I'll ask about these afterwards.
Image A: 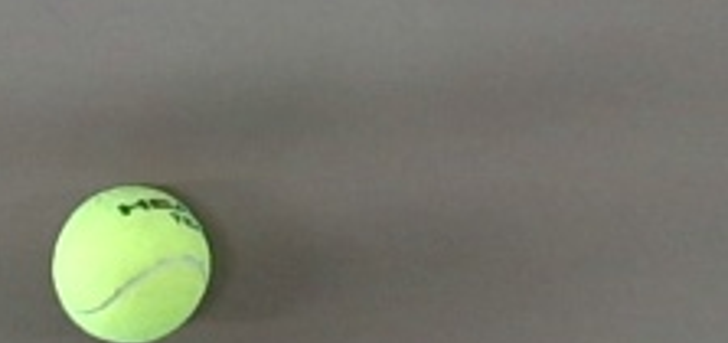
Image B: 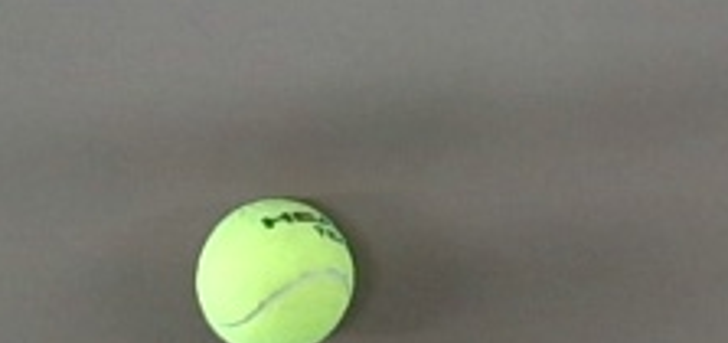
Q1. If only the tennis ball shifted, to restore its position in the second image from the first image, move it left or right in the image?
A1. right

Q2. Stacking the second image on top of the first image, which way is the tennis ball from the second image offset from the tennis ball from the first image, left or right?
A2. right

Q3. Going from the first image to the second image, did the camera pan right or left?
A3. left

